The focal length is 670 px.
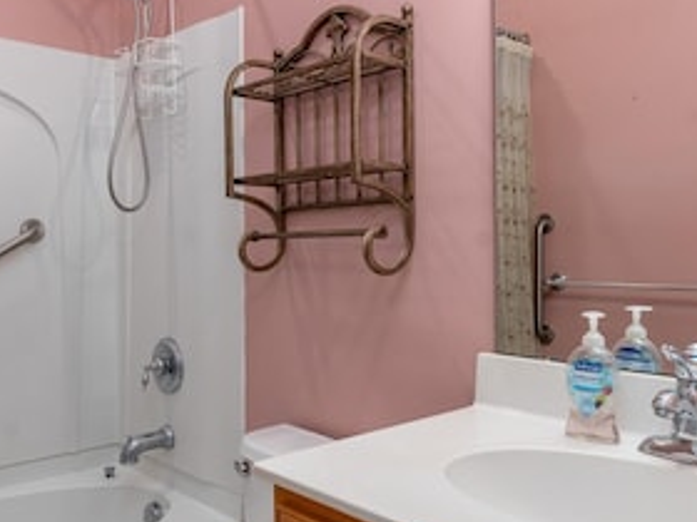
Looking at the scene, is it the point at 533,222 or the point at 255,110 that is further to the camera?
the point at 255,110

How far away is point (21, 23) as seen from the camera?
6.82 feet

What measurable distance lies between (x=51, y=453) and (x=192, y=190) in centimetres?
101

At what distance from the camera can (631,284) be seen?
118 centimetres

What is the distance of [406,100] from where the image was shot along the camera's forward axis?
1419mm

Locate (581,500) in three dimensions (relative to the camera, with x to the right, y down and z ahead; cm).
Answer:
(34, 35, 103)

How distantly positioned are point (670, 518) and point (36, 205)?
1.95 metres

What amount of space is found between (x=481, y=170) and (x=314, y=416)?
2.39 feet

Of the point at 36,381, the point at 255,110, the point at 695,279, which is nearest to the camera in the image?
the point at 695,279

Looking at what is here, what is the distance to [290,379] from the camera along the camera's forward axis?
5.60ft

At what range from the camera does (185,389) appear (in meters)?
2.04

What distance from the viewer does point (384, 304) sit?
151cm

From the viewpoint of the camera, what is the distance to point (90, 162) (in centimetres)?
226

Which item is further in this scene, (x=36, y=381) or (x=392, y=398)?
(x=36, y=381)

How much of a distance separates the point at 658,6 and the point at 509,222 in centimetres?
44

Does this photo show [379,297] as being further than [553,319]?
Yes

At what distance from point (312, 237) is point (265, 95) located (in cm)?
39

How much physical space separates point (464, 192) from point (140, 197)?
129 cm

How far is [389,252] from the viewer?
58.8 inches

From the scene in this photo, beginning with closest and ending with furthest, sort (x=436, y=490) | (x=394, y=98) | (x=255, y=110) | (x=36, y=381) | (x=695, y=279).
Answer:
(x=436, y=490)
(x=695, y=279)
(x=394, y=98)
(x=255, y=110)
(x=36, y=381)

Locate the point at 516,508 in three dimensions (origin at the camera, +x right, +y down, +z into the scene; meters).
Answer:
(0.25, 0.37, 1.03)

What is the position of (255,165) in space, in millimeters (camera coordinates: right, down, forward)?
(-259, -260, 1794)

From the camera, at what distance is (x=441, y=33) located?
138cm
